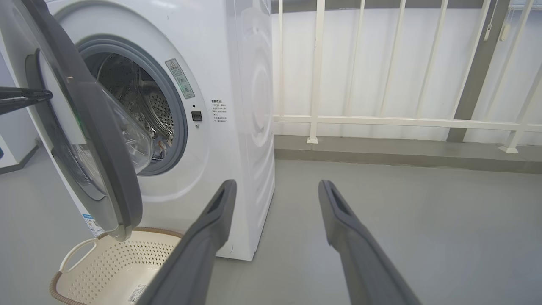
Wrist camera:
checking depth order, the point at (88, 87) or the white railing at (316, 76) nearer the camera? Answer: the point at (88, 87)
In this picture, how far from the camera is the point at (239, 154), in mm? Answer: 445 mm
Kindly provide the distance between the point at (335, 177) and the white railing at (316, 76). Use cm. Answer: 52.7 cm
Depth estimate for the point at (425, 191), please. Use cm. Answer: 88.8 cm
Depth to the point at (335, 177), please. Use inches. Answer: 40.4 in
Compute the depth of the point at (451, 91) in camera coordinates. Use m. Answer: 1.056 m
